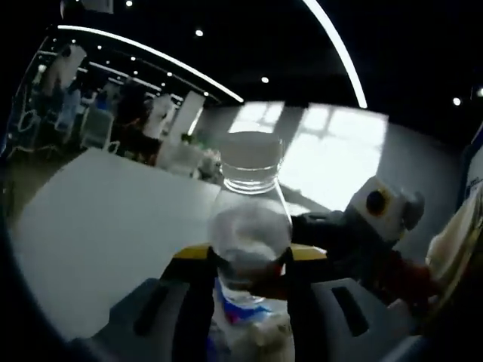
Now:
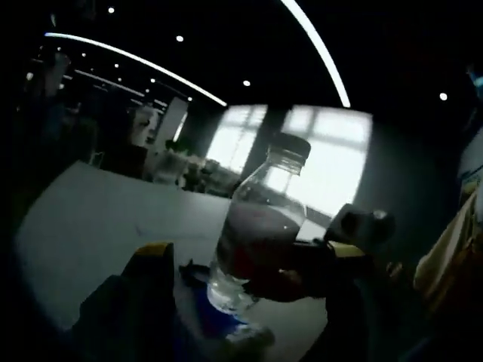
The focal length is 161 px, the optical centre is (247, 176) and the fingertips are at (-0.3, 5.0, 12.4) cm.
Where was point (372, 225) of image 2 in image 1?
[402, 206]
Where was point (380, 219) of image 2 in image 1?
[411, 201]
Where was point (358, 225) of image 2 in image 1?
[387, 203]
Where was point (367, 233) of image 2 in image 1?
[397, 212]
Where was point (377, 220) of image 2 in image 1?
[408, 201]
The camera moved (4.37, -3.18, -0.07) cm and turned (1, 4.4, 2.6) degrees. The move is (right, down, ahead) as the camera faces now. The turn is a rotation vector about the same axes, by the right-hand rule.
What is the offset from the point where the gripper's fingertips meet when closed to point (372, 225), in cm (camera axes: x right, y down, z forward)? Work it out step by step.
Match in image 1: (402, 206)
Lens distortion: too large to triangulate
Depth by eye ≈ 13.6 cm
Right of the camera ≈ 14.3 cm
Down from the camera ≈ 5.6 cm
From the fingertips = (right, down, depth) − fingertips = (14.3, 5.6, 13.6) − (-0.3, 5.0, 12.4) = (14.6, 0.6, 1.2) cm
Would the fingertips close on that exact spot? no
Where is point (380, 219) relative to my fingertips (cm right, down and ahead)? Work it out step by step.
Match in image 1: (411, 201)
Lens distortion: too large to triangulate
Depth by eye ≈ 13.6 cm
Right of the camera ≈ 15.8 cm
Down from the camera ≈ 5.1 cm
From the fingertips = (right, down, depth) − fingertips = (15.8, 5.1, 13.6) − (-0.3, 5.0, 12.4) = (16.1, 0.1, 1.2) cm
Would the fingertips close on that exact spot? no
